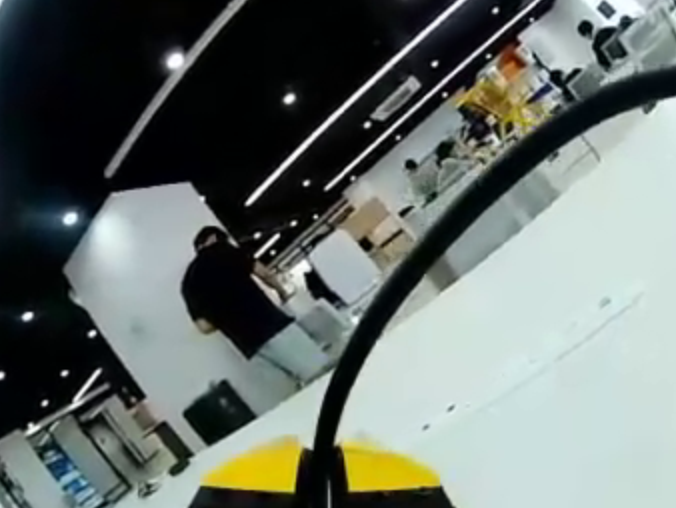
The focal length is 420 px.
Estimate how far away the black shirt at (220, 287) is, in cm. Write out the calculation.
Actual size: about 65.1 cm
Edges: (195, 258), (267, 341)
Apparent size = sqrt((267 - 195)^2 + (341 - 258)^2) = 110 px
Depth = focal length * actual size / apparent size = 420 * 65.1 / 110 = 248.6 cm
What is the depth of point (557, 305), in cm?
43.6
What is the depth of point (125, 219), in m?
2.931
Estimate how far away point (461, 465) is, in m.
0.311
